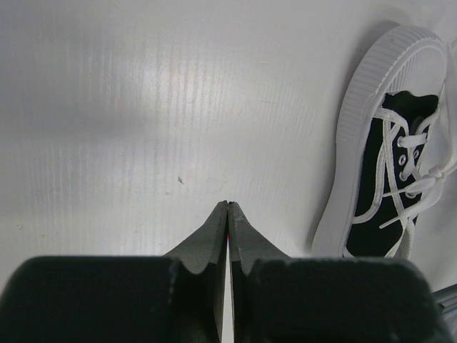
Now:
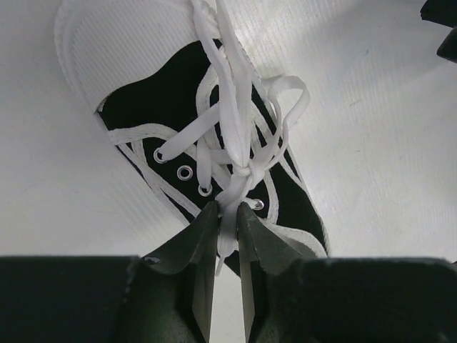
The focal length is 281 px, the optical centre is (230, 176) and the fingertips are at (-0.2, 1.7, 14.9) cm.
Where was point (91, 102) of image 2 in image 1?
[392, 86]
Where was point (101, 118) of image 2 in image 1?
[384, 98]
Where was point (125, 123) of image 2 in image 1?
[400, 112]
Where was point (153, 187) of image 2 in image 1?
[384, 157]
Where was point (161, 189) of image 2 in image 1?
[386, 162]
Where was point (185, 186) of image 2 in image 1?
[397, 168]
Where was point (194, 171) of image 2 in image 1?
[405, 162]
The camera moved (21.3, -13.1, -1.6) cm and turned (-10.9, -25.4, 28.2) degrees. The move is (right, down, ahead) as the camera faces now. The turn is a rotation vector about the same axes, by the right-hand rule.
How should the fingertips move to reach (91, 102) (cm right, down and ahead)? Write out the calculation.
Match in image 1: (392, 86)
Lens distortion: small
Corrected for the turn = (392, 86) rotated by (10.9, 25.4, -28.2) degrees = (537, -195)
Parallax in x = 537 − 91 = 446 px
Pixels from centre = 537 − 230 = 307 px
Depth = (focal length × move right − pixels from centre × move ahead) / parallax = (281 × 21.3 − 307 × (-1.6)) / 446 = (5985.3 − (-491.2)) / 446 = 6476.5 / 446 = 14.5 cm
Right of the camera = (x − centre x) × depth / focal length = (91 − 230) × 14.5 / 281 = -7.2 cm
Down from the camera = (y − centre y) × depth / focal length = (102 − 176) × 14.5 / 281 = -3.8 cm
From the fingertips = (right, down, depth) − fingertips = (-7.2, -3.8, 14.5) − (-0.2, 1.7, 14.9) = (-7.0, -5.5, -0.4) cm
Between the fingers? no
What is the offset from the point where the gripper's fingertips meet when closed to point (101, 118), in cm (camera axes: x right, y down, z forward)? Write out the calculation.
Match in image 1: (384, 98)
Lens distortion: small
Corrected for the turn = (384, 98) rotated by (10.9, 25.4, -28.2) degrees = (529, -163)
Parallax in x = 529 − 101 = 428 px
Pixels from centre = 529 − 230 = 299 px
Depth = (focal length × move right − pixels from centre × move ahead) / parallax = (281 × 21.3 − 299 × (-1.6)) / 428 = (5985.3 − (-478.4)) / 428 = 6463.7 / 428 = 15.1 cm
Right of the camera = (x − centre x) × depth / focal length = (101 − 230) × 15.1 / 281 = -6.9 cm
Down from the camera = (y − centre y) × depth / focal length = (118 − 176) × 15.1 / 281 = -3.1 cm
From the fingertips = (right, down, depth) − fingertips = (-6.9, -3.1, 15.1) − (-0.2, 1.7, 14.9) = (-6.7, -4.8, 0.2) cm
Between the fingers? no
